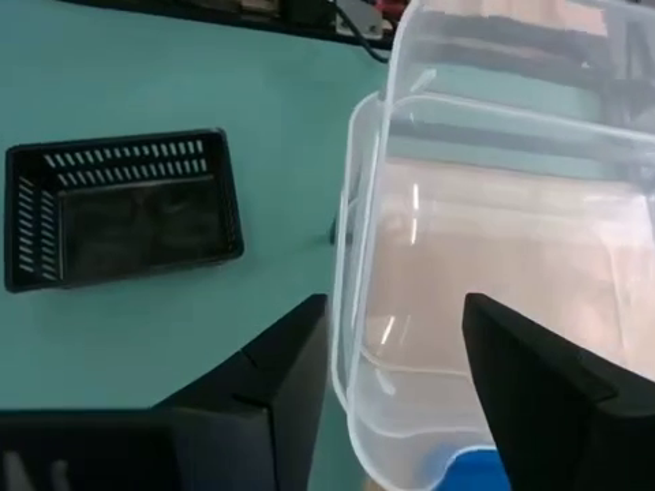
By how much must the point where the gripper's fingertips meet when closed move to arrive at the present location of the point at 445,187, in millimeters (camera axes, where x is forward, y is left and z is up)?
(144, -48, 53)

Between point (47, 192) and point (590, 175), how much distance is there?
40.5 centimetres

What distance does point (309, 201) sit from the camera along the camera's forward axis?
1.366ft

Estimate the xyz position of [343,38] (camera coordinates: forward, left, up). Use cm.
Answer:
(48.2, -1.8, 22.7)

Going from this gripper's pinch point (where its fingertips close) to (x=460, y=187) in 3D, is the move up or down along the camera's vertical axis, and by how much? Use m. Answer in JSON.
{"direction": "up", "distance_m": 0.053}

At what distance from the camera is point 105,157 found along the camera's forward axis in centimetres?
37.2

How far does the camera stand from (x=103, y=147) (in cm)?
36.4

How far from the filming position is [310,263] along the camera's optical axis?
1.298ft

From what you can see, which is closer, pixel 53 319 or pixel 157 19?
pixel 53 319

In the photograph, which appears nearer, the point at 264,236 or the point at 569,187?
the point at 569,187

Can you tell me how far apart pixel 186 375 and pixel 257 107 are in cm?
25.9

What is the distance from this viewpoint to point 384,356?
0.221 meters

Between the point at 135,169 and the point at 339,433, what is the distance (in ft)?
0.907

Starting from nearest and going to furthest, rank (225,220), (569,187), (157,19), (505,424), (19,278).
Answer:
(505,424) → (569,187) → (19,278) → (225,220) → (157,19)

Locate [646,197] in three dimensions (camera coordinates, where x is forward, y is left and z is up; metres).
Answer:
(0.267, -0.207, 0.032)

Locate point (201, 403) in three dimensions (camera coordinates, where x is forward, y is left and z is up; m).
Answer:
(0.060, 0.017, -0.021)

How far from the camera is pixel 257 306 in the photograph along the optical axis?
37.8cm

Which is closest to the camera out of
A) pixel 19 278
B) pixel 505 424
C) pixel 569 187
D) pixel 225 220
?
pixel 505 424

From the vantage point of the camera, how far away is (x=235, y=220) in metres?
0.348

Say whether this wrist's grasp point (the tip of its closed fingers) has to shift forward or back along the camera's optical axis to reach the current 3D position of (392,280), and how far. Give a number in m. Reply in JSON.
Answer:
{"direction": "forward", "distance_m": 0.126}

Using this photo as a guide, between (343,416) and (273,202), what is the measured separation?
0.197m

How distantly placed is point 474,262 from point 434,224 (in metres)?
0.031

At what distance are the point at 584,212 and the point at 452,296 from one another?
0.350 feet

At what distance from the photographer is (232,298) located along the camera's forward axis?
37.7cm

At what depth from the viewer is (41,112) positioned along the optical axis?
1.364 feet

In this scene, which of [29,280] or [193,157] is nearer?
[29,280]

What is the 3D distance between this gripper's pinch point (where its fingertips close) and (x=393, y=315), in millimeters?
123
